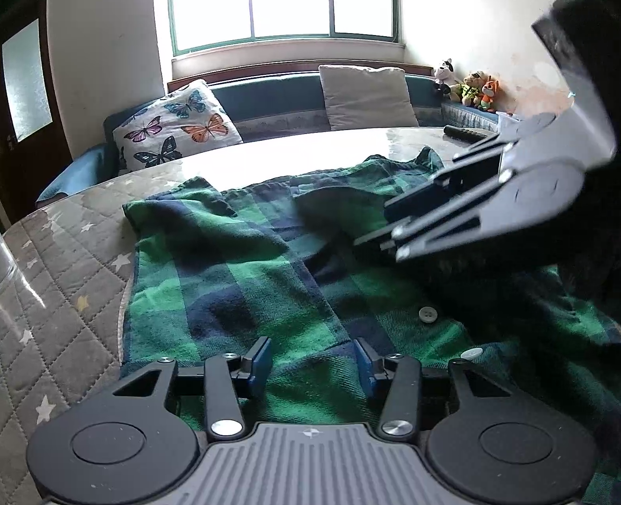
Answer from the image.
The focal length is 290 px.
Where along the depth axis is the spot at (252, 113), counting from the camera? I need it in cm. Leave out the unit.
164.3
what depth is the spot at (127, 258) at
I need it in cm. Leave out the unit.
24.8
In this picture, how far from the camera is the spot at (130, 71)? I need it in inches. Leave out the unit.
52.5
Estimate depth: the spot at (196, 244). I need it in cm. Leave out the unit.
23.7
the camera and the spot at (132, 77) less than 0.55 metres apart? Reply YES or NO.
NO
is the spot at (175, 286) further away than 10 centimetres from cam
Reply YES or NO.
YES
